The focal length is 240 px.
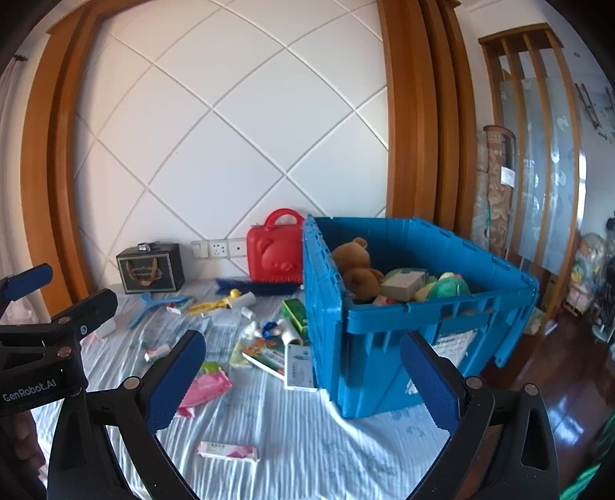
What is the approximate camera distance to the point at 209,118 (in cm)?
77.0

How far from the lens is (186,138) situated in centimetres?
78.1

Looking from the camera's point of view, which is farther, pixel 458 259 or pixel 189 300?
pixel 189 300

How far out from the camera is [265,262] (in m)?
0.86

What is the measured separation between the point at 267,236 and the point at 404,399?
67.3cm

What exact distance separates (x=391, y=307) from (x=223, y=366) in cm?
45.0

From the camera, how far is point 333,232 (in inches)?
31.35

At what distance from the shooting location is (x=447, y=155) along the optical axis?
2.701 ft

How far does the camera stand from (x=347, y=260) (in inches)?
22.42

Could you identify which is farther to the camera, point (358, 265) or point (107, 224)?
point (107, 224)

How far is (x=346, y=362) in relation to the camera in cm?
31.7

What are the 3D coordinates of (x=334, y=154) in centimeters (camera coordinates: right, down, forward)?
(13.0, -45.0, 91.1)

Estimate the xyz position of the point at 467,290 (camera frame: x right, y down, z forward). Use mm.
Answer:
(285, 49, 336)

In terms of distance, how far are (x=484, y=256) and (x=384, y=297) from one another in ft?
0.86

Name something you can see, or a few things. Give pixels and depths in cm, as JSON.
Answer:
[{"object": "blue crate", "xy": [404, 327], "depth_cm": 26.6}, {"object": "teddy bear", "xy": [356, 269], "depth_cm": 53.5}]

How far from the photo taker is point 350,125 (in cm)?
87.5

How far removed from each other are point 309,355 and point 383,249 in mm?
474

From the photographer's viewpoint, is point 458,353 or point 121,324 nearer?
point 458,353
